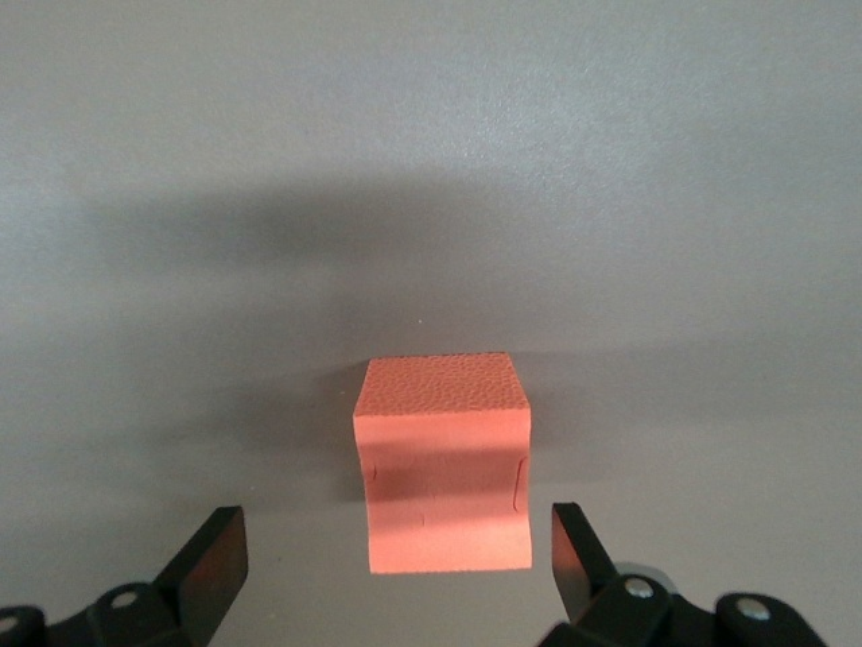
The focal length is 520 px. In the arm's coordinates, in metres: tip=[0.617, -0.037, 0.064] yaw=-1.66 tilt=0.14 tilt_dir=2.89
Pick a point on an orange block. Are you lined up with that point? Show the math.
Orange block: at (443, 460)
Where the gripper would land: (404, 481)
Error right in the picture ≈ 0.014 m
Error up in the picture ≈ 0.008 m
Picture right, in the arm's axes = (cos(yaw), sin(yaw)) = (cos(-1.66), sin(-1.66)) = (-0.089, -0.996)
Picture up, in the arm's axes = (-sin(yaw), cos(yaw)) = (0.996, -0.089)
Move = error right · picture right + error up · picture up = 0.014 · (-0.089, -0.996) + 0.008 · (0.996, -0.089) = (0.007, -0.015) m
Target = tip + move = (0.617, -0.037) + (0.007, -0.015) = (0.624, -0.052) m
Distance to move = √(0.007² + (-0.015)²) = 0.017 m
Lined up (within 0.02 m)? 0.017 < 0.02, so yes
